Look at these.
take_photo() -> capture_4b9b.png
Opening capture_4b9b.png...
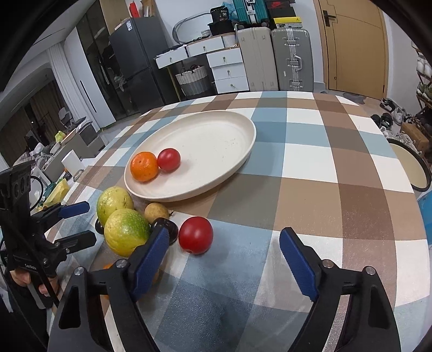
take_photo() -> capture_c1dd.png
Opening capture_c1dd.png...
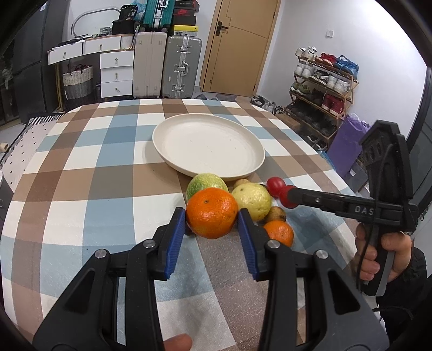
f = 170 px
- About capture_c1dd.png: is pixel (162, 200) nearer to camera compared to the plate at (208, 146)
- yes
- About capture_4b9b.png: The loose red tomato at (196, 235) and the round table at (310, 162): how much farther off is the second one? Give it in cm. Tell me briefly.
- Roughly 5.5 cm.
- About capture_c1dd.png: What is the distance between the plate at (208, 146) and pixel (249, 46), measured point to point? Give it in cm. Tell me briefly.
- Around 269.4 cm, point to point.
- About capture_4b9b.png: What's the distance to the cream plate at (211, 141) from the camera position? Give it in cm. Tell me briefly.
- Looks like 25.5 cm.
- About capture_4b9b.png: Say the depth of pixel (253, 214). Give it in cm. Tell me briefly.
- 15.7 cm from the camera.
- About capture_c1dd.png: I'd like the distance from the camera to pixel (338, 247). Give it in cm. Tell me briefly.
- That's 20.8 cm.
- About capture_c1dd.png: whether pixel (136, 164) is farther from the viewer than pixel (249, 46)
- no
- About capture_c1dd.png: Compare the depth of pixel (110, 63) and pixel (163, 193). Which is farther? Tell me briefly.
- Pixel (110, 63) lies farther out.
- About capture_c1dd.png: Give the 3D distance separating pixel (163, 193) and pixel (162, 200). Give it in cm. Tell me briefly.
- The distance is about 1.3 cm.
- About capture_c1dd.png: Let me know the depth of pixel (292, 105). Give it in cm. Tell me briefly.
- Approximately 188.2 cm.
